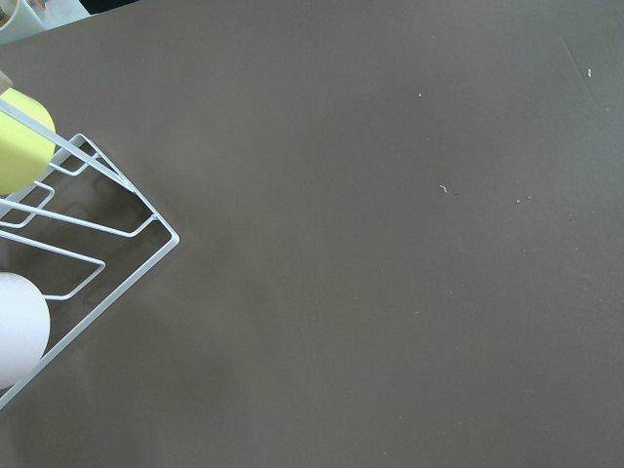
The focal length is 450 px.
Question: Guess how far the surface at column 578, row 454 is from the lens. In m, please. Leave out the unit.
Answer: 0.340

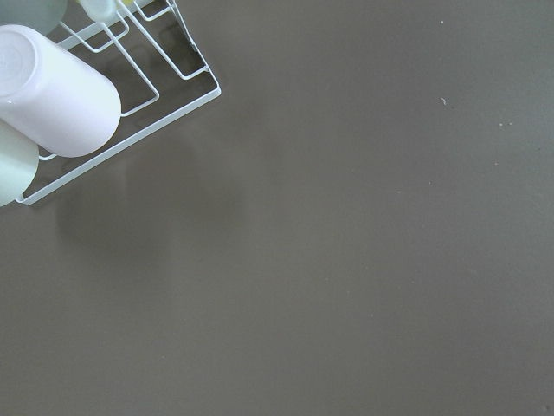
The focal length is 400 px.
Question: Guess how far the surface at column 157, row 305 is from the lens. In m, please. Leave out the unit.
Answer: 0.398

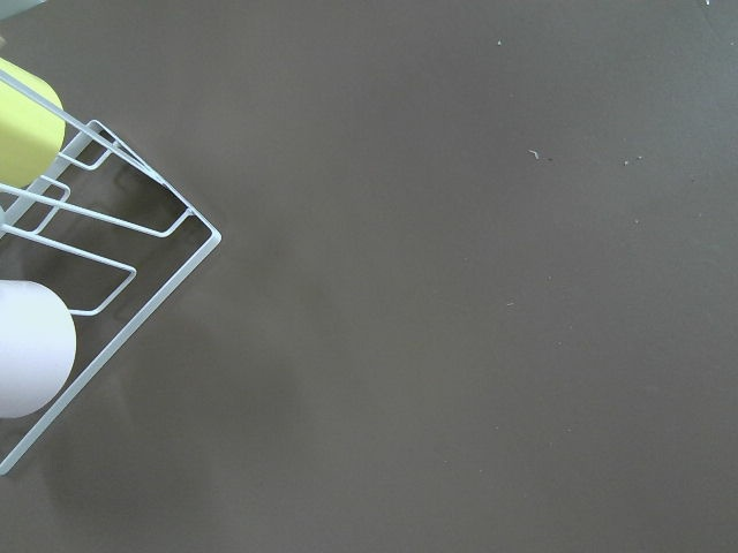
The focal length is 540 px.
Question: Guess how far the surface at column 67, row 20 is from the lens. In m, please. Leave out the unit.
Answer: 0.431

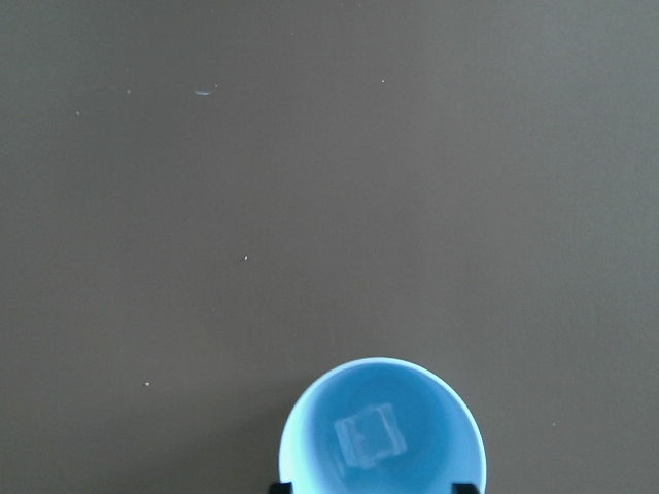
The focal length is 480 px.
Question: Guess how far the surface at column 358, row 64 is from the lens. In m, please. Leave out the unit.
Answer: 0.294

